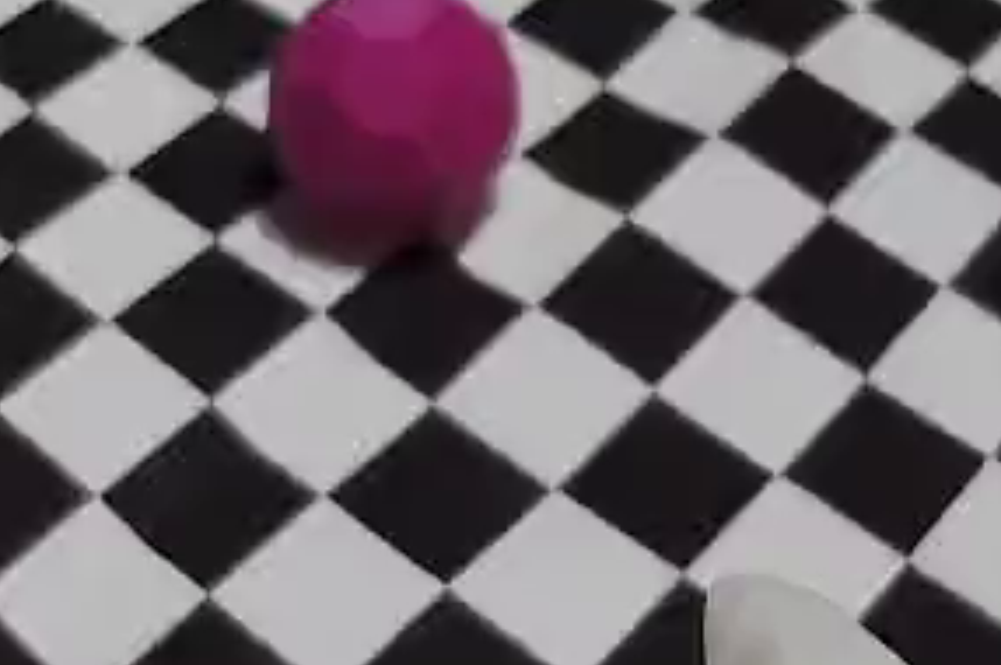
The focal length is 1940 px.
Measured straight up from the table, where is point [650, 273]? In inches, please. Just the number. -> 0.0
